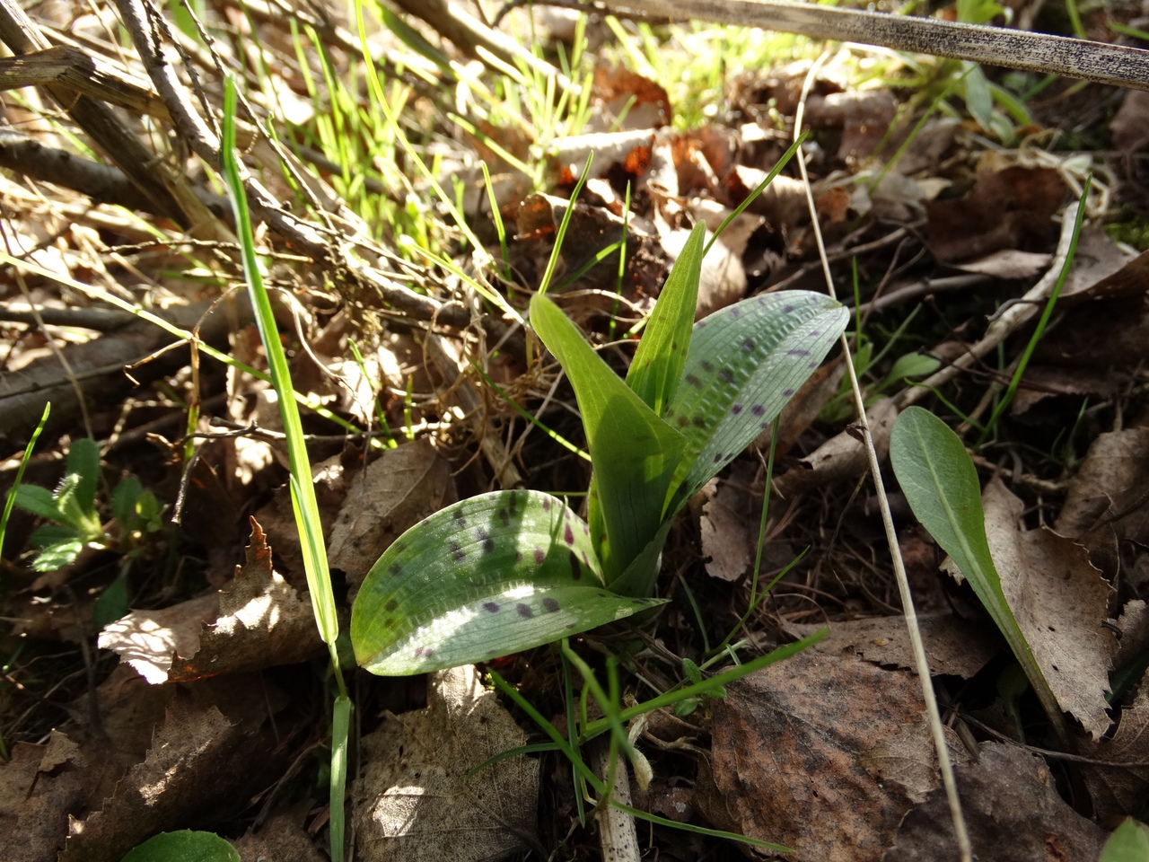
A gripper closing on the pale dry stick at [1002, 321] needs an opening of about 0.006 meters.
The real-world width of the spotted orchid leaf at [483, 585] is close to 0.034 meters.
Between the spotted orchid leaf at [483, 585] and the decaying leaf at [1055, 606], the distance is 0.137 meters.
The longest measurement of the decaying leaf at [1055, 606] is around 0.065 meters.
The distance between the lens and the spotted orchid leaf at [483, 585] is 0.182 meters.
